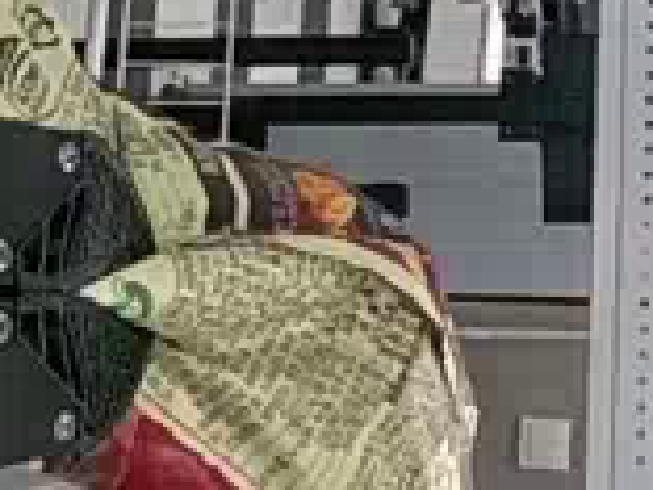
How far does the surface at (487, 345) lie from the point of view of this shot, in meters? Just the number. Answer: 2.2
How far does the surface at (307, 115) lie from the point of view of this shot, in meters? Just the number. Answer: 1.7
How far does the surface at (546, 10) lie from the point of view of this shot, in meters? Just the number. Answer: 9.0
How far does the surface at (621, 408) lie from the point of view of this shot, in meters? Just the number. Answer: 0.5
